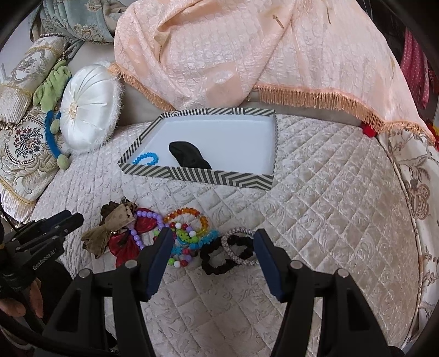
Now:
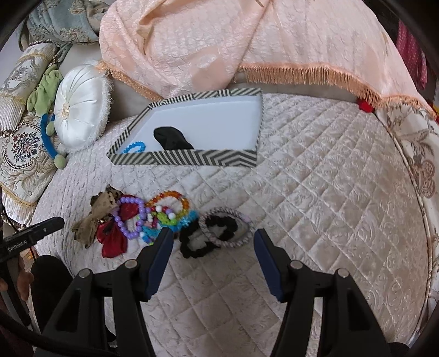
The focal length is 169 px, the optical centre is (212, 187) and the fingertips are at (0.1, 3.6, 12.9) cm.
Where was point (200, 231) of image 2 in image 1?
[221, 249]
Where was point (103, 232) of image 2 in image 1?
[117, 244]
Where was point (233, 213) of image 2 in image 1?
[251, 234]
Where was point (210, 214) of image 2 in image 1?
[231, 234]
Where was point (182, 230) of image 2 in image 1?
[203, 248]
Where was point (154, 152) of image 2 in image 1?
[171, 168]
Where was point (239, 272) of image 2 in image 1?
[256, 287]
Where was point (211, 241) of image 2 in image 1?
[233, 260]
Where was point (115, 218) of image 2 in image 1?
[130, 231]
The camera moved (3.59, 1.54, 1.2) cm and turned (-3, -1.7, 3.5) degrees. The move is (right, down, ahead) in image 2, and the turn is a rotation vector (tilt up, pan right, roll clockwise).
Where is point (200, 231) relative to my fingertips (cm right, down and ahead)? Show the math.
Same point in image 1: (221, 249)
Lens distortion: small
Corrected for the turn = (221, 249) rotated by (3, 1.7, -3.5) degrees = (229, 238)
Parallax in x = 229 - 200 = 29 px
Pixels from centre = 229 - 212 = 17 px
Depth = (focal length · move right - pixels from centre · move ahead) / parallax = (169 · 3.59 - 17 · 1.2) / 29 = (606.71 - 20.4) / 29 = 586.31 / 29 = 20.2 cm
Right of the camera = (x - centre x) · depth / focal length = (200 - 212) · 20.2 / 169 = -1.4 cm
Down from the camera = (y - centre y) · depth / focal length = (231 - 187) · 20.2 / 169 = 5.3 cm
Offset = (right, down, depth) - fingertips = (-1.4, 5.3, 20.2) - (0.1, 3.6, 12.9) = (-1.5, 1.7, 7.3) cm
Between the fingers? no
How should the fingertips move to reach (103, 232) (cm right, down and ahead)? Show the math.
Same point in image 1: (117, 244)
Lens distortion: too large to triangulate
Estimated depth ≈ 21.8 cm
Right of the camera ≈ -17.2 cm
Down from the camera ≈ 7.0 cm
Offset = (right, down, depth) - fingertips = (-17.2, 7.0, 21.8) - (0.1, 3.6, 12.9) = (-17.3, 3.4, 8.9) cm
Between the fingers? no
